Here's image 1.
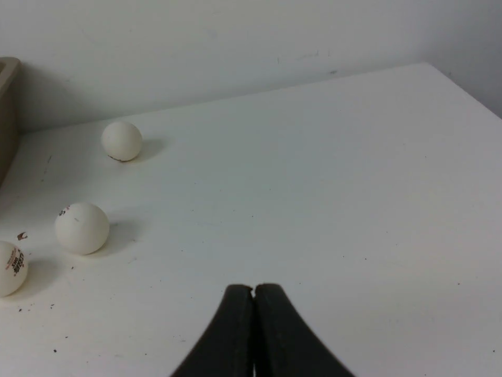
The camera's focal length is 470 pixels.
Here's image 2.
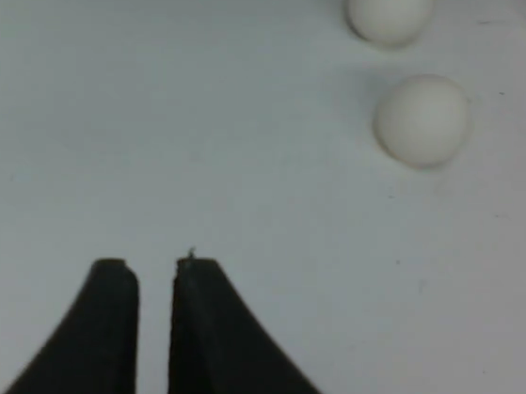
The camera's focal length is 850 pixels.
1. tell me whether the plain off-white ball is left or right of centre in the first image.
Left
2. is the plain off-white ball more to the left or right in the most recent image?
Right
